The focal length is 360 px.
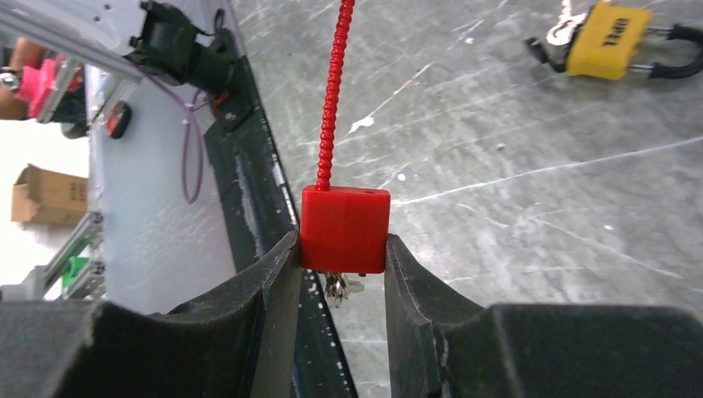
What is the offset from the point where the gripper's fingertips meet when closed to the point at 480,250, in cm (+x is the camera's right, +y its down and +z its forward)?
(10.6, 2.5, 14.5)

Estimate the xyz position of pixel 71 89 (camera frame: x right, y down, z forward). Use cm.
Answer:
(-98.1, -37.1, 121.9)

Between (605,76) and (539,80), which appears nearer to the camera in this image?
(605,76)

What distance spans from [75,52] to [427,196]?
728 millimetres

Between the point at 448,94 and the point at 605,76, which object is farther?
the point at 448,94

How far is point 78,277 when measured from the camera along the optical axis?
28.81 inches

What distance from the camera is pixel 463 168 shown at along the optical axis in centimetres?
31.6

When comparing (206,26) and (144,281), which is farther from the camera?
(206,26)

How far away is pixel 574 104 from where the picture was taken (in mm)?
274

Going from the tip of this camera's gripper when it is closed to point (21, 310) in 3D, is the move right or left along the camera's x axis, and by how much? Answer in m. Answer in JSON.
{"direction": "left", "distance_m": 0.026}

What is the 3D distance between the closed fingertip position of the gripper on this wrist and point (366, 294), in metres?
0.21

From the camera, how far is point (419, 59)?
1.201ft

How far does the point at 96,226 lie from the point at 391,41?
0.75 m

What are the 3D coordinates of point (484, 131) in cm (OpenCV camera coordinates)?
(11.0, -5.7, 31.1)

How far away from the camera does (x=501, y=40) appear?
31.9cm

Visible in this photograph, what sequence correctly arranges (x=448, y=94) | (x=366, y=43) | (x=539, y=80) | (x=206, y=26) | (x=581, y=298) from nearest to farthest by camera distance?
(x=581, y=298), (x=539, y=80), (x=448, y=94), (x=366, y=43), (x=206, y=26)

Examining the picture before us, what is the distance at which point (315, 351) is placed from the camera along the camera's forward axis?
37.2cm

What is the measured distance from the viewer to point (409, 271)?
0.329 feet

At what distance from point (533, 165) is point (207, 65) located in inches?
17.98

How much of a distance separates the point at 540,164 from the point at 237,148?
400 millimetres

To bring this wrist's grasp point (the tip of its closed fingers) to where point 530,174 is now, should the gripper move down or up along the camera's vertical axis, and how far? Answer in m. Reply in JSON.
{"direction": "up", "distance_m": 0.037}

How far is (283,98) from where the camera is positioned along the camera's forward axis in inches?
19.12

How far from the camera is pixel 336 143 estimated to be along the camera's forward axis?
0.41m

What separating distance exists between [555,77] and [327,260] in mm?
256

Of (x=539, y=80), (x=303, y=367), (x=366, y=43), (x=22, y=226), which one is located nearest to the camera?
(x=539, y=80)

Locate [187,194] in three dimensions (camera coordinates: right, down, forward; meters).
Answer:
(-0.275, -0.005, 0.578)

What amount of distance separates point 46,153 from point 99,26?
2929 mm
